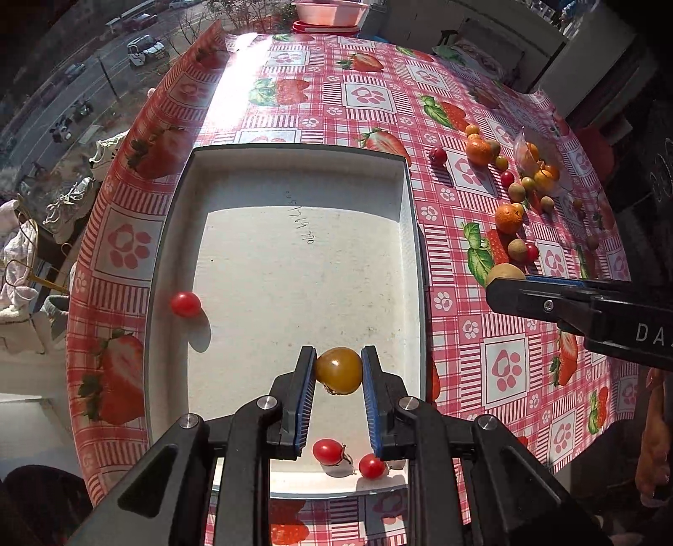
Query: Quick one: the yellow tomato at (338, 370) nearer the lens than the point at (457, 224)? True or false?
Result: True.
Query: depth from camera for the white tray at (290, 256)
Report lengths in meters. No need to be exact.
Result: I'd estimate 0.21 meters.
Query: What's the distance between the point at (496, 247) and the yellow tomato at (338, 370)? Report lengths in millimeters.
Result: About 247 millimeters, straight-line.
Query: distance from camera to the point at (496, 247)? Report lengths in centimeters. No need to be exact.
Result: It's 26 centimeters away.
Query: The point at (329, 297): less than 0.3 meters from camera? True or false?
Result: True.
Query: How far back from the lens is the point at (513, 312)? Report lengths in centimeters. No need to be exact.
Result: It's roughly 12 centimeters from the lens.
